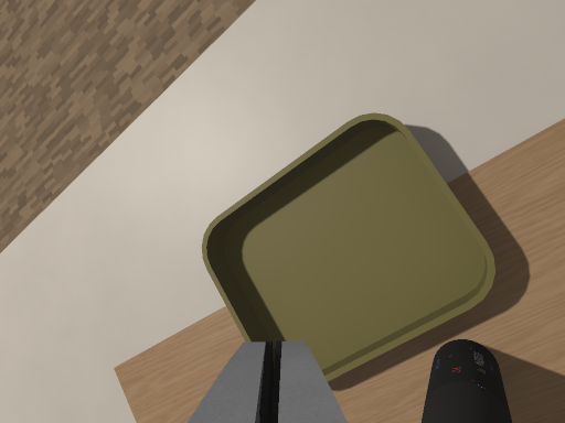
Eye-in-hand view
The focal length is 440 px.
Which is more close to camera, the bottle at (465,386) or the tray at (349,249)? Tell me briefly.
the bottle
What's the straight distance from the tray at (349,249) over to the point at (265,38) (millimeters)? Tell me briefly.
Looks like 199 millimetres.
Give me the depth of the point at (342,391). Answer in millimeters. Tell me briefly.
Looks like 361 millimetres.
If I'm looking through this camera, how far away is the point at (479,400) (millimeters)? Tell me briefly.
Depth: 226 millimetres.
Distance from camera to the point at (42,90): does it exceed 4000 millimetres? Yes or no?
no
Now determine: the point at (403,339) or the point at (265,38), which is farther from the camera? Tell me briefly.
Farther: the point at (265,38)
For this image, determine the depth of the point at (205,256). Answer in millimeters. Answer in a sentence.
I'd estimate 372 millimetres.
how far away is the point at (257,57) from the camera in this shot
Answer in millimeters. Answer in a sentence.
It's 392 millimetres away.
